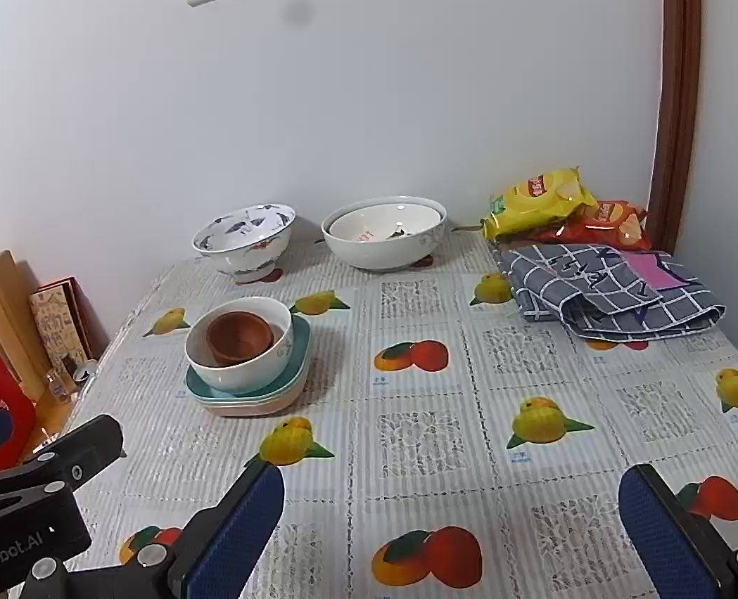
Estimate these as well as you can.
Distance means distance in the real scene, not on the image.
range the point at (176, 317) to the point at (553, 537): 23 inches
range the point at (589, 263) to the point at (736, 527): 15 inches
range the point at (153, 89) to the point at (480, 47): 23 inches
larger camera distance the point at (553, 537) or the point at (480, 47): the point at (480, 47)
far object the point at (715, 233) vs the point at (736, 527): the point at (715, 233)
